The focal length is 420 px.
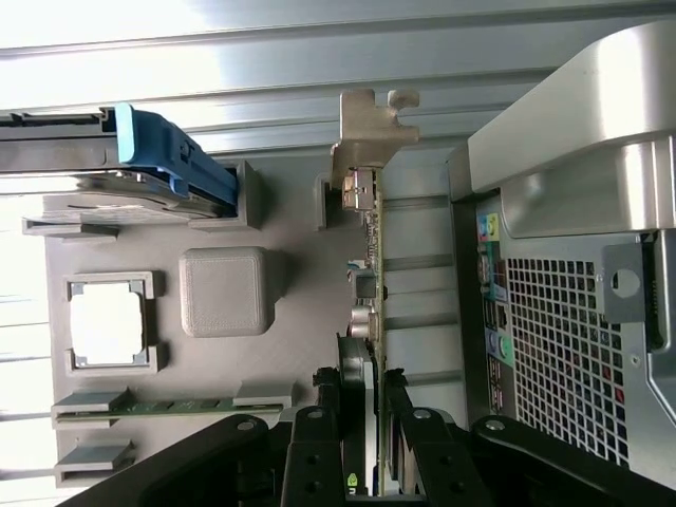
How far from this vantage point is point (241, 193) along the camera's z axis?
0.768 ft

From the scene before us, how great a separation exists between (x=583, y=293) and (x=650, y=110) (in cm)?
7.0

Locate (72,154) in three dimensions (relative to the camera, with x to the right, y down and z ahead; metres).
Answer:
(-0.078, -0.031, 0.122)

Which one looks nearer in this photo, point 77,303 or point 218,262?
point 218,262

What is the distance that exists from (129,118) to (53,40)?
23.5 centimetres

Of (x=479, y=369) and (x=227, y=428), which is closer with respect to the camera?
(x=227, y=428)

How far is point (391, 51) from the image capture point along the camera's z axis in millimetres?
275

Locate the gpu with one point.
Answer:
(372,275)

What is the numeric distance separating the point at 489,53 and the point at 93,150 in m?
0.255

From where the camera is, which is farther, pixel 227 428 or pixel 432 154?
pixel 432 154

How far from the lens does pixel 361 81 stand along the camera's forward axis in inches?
10.83

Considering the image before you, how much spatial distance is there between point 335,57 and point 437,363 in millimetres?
216

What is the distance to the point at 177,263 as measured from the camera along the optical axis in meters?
0.273

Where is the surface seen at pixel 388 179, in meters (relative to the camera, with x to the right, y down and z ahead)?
(0.034, -0.053, 0.278)

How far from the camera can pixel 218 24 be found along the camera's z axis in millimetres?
273

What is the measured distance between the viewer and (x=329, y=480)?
78 millimetres

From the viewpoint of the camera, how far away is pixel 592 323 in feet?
0.507

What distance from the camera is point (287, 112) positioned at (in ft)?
0.903
